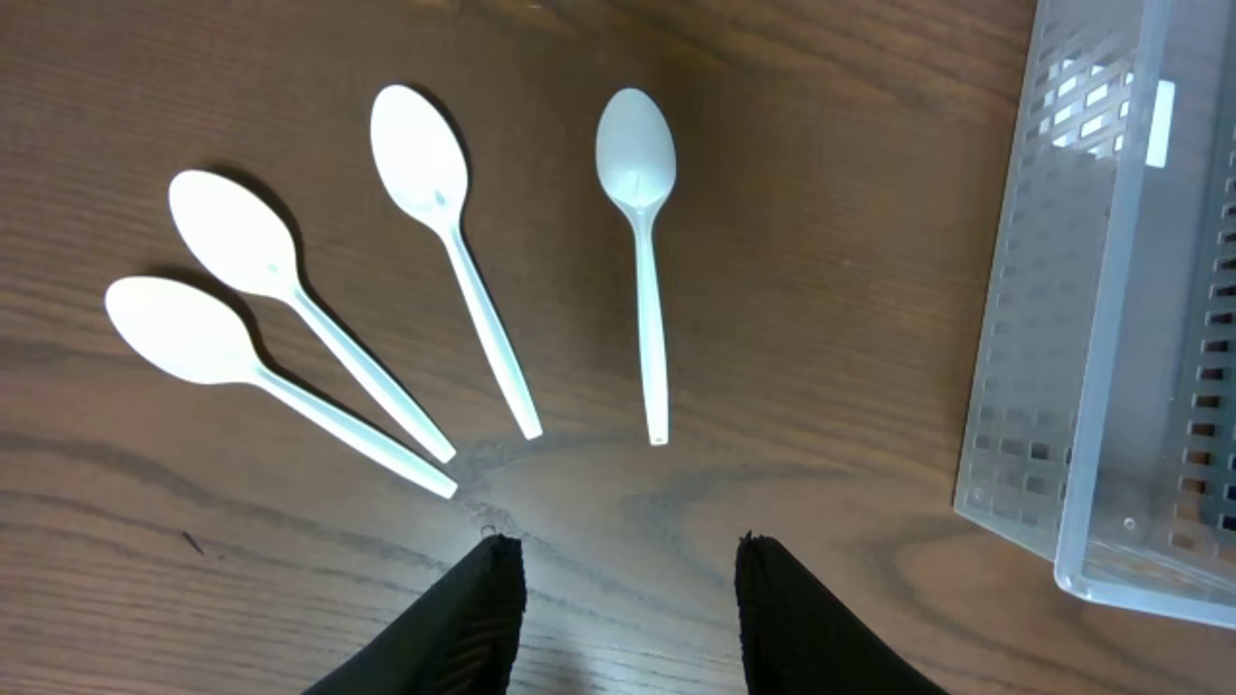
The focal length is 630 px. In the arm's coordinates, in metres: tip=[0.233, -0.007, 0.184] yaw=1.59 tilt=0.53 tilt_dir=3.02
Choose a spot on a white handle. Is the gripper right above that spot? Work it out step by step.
White handle: at (371, 375)
Where the gripper would land: (585, 447)
Gap right in the picture ≈ -0.097 m
Gap up in the picture ≈ 0.033 m
Picture right, in the arm's axes = (cos(yaw), sin(yaw)) = (cos(1.59), sin(1.59)) = (-0.019, 1.000)
Picture up, in the arm's axes = (-sin(yaw), cos(yaw)) = (-1.000, -0.019)
Move = gap right * picture right + gap up * picture up = -0.097 * (-0.019, 1.000) + 0.033 * (-1.000, -0.019) = (-0.031, -0.098) m
Target = tip + move = (0.233, -0.007) + (-0.031, -0.098) = (0.202, -0.105) m
Distance to move = sqrt((-0.031)^2 + (-0.098)^2) = 0.103 m
Lined up (within 0.02 m)? 0.103 >= 0.02, so no
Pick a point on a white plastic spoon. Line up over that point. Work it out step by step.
White plastic spoon: at (238, 238)
Where the gripper would land: (585, 447)
Gap right in the picture ≈ -0.156 m
Gap up in the picture ≈ 0.093 m
Picture right, in the arm's axes = (cos(yaw), sin(yaw)) = (cos(1.59), sin(1.59)) = (-0.019, 1.000)
Picture up, in the arm's axes = (-sin(yaw), cos(yaw)) = (-1.000, -0.019)
Move = gap right * picture right + gap up * picture up = -0.156 * (-0.019, 1.000) + 0.093 * (-1.000, -0.019) = (-0.090, -0.158) m
Target = tip + move = (0.233, -0.007) + (-0.090, -0.158) = (0.143, -0.165) m
Distance to move = sqrt((-0.090)^2 + (-0.158)^2) = 0.182 m
Lined up to begin with (within 0.02 m)? 0.182 >= 0.02, so no
